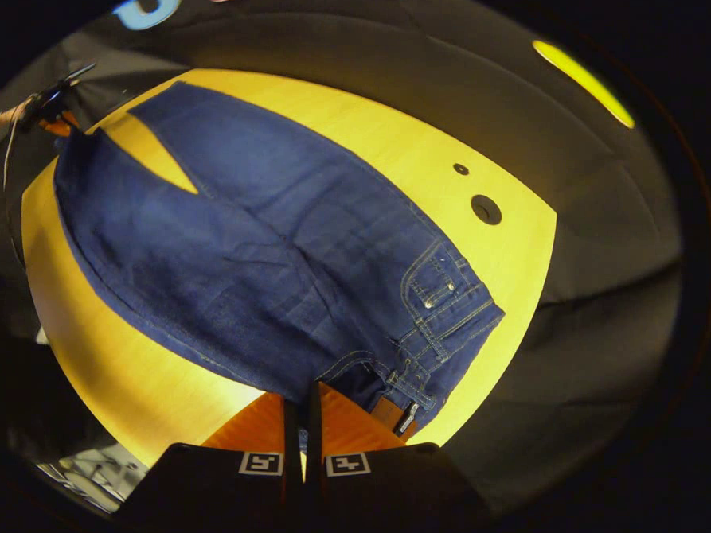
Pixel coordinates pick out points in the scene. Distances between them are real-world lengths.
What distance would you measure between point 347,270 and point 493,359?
0.711ft

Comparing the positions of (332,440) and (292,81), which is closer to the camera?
(332,440)

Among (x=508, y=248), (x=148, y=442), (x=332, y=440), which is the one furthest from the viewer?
(x=508, y=248)

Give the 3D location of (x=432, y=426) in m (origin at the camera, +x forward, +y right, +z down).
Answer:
(0.217, 0.096, 0.191)

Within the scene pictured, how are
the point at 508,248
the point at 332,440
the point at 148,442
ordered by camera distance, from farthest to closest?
the point at 508,248, the point at 148,442, the point at 332,440

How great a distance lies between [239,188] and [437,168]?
27.6cm

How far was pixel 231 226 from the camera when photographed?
0.714 ft

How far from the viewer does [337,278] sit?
0.749 ft

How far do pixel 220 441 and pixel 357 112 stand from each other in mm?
479

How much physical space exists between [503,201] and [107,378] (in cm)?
62.3

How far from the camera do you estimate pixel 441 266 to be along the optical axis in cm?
25.4

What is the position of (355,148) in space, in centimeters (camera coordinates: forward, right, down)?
(33.0, 0.8, -19.1)

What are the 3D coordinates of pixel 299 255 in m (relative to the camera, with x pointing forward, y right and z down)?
(0.224, -0.049, -0.011)

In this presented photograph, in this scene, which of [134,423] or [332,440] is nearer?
[332,440]

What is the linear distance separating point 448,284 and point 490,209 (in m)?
0.177

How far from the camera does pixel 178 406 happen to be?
0.183 m

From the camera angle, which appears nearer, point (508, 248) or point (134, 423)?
point (134, 423)

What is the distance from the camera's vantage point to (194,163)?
0.882ft

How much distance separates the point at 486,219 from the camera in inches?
12.79

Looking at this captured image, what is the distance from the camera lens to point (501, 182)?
1.163 ft

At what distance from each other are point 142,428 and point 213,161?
405mm

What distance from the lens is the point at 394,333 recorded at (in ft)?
0.704

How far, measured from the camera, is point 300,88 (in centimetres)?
38.4
